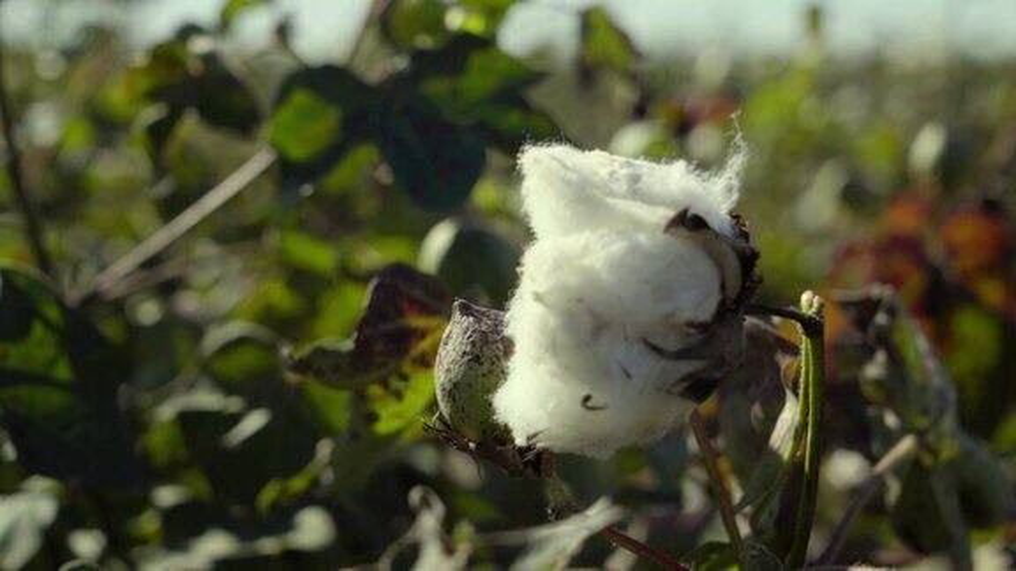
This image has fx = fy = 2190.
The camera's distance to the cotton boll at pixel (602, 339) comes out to 50.1 cm.
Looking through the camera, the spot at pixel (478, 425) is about 56.4 cm away.
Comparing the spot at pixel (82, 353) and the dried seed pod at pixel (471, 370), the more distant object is the spot at pixel (82, 353).
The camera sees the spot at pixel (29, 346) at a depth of 76.5 cm.
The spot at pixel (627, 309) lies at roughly 49.9 cm from the camera.
